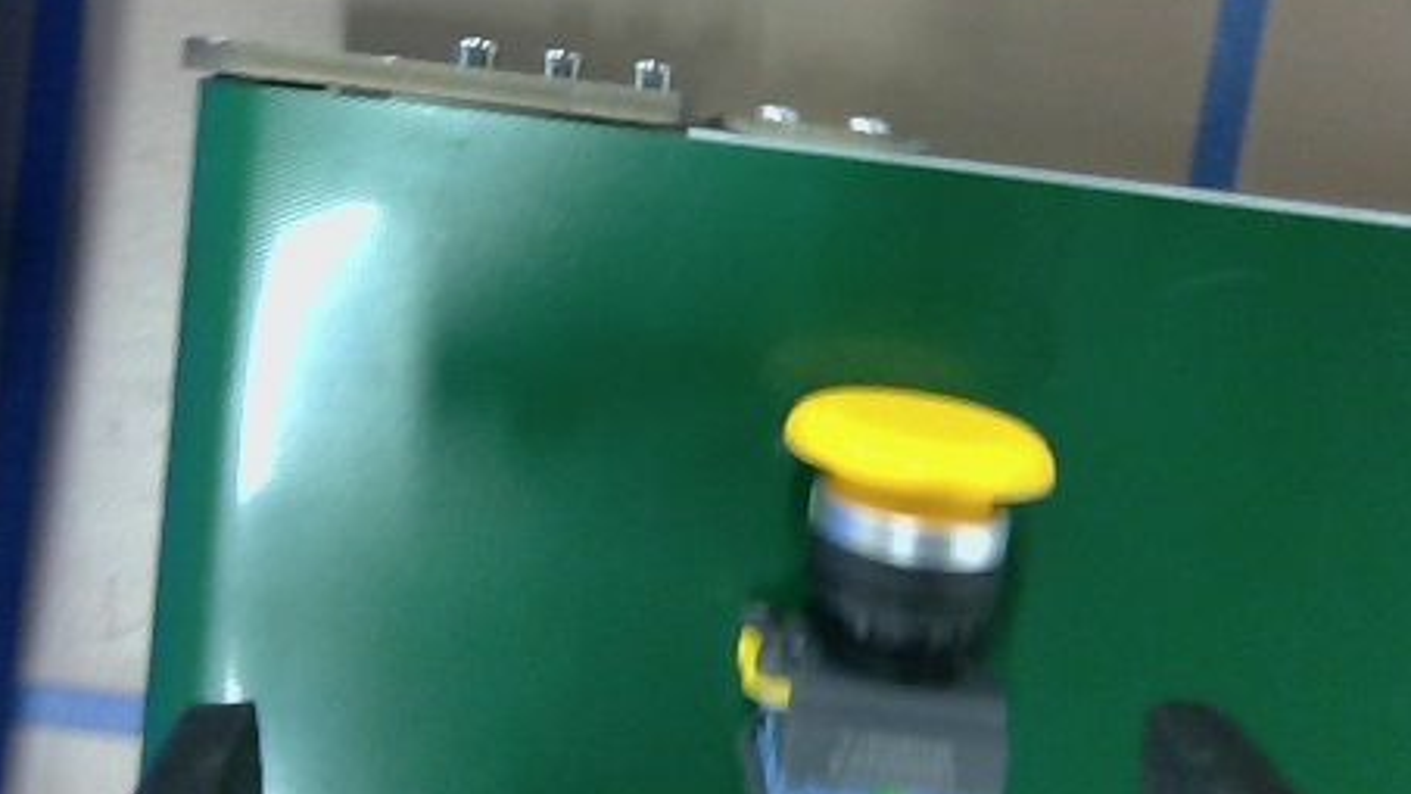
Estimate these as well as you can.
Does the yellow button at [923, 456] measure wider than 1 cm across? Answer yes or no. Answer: Yes.
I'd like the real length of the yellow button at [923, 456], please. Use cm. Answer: I'd say 4.5 cm.
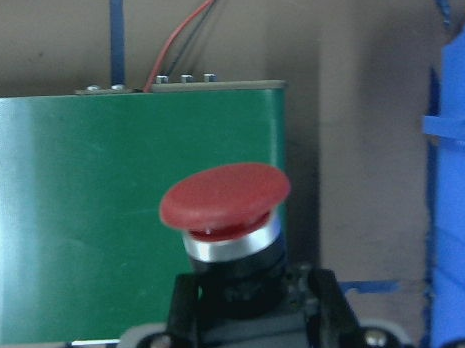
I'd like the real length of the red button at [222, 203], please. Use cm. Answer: I'd say 4.3 cm.
